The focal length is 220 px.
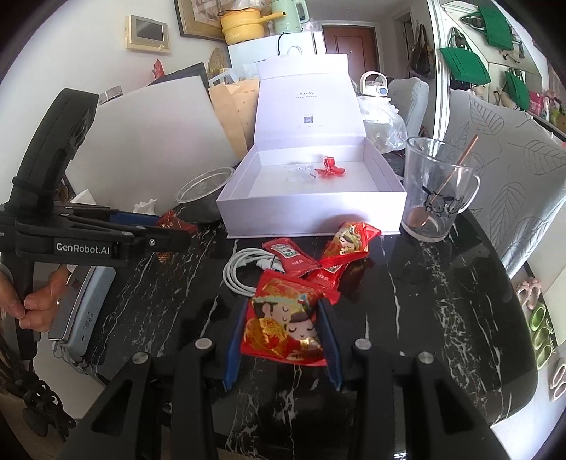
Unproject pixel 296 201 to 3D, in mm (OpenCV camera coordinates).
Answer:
(16, -47, 236)

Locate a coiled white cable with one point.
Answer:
(240, 272)

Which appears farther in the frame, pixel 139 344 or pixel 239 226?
pixel 239 226

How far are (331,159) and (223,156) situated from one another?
24.4cm

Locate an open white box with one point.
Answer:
(311, 191)

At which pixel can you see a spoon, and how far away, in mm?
[417, 217], 215 mm

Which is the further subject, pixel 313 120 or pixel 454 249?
pixel 313 120

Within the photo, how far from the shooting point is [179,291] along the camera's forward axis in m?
0.233

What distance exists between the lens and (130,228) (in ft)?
0.379

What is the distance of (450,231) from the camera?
23.6 centimetres

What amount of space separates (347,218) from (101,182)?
37.9 cm

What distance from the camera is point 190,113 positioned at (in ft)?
1.193

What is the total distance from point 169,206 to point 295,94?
36.9cm

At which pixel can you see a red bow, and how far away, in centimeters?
(329, 170), 36.1 centimeters

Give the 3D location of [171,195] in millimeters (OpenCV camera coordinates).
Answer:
(-209, -95, 369)

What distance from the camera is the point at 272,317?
0.358 feet

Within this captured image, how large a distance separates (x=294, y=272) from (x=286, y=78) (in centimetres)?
49.5

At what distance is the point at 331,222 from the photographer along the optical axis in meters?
0.250

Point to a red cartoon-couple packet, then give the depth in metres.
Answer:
(283,318), 0.107 metres

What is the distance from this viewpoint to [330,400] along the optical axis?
133mm

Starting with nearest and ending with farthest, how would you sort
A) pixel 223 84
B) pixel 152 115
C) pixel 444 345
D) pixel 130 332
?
pixel 444 345, pixel 130 332, pixel 152 115, pixel 223 84

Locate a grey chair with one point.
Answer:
(502, 170)

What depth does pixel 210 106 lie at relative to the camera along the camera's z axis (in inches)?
15.73
